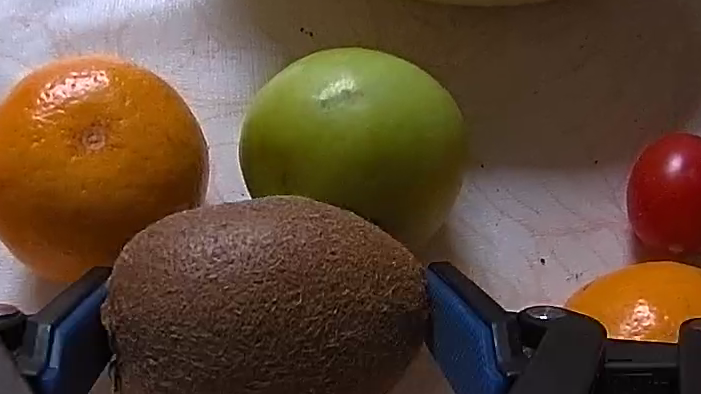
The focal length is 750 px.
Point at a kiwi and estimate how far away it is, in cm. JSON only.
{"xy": [259, 323], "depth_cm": 12.0}
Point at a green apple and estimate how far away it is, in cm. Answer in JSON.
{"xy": [353, 128], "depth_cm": 16.3}
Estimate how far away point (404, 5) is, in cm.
23.0
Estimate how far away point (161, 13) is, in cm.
23.7
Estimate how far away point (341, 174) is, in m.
0.16
